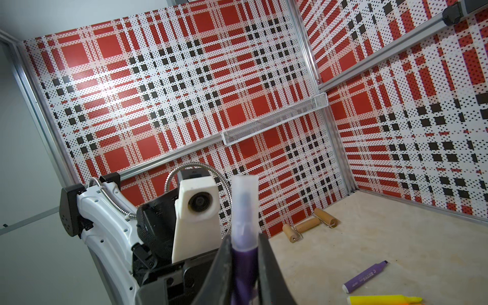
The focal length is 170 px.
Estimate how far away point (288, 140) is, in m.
0.758
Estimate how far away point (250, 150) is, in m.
0.723
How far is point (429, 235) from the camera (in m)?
0.421
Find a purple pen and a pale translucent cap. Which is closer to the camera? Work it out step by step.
Purple pen: at (354, 283), depth ~ 37.3 cm
Pale translucent cap: at (244, 229), depth ~ 9.0 cm
Comparison: 9.0 < 37.3
Closer to the camera: pale translucent cap
